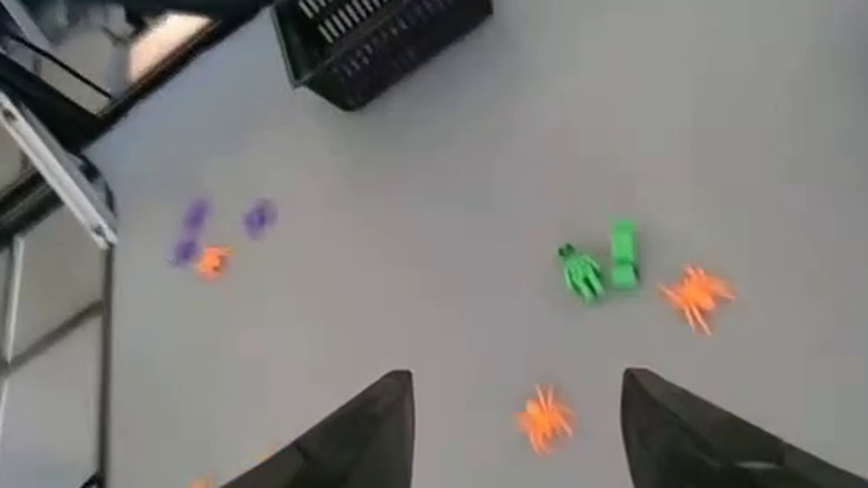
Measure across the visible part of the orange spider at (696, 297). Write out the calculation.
Actual size ≈ 2.3 cm
Edge pixels: (682, 310), (719, 278)
Size in the image = sqrt((719 - 682)^2 + (310 - 278)^2) = 49 px
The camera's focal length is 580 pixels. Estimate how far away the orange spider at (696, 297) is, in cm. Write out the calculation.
Distance from the camera = focal length * actual size / size in the image = 580 * 2.3 / 49 = 27.2 cm
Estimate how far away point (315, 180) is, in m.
0.427
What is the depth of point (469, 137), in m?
0.375
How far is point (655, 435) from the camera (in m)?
0.090
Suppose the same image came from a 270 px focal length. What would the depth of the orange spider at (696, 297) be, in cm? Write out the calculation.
Distance from the camera = focal length * actual size / size in the image = 270 * 2.3 / 49 = 12.7 cm
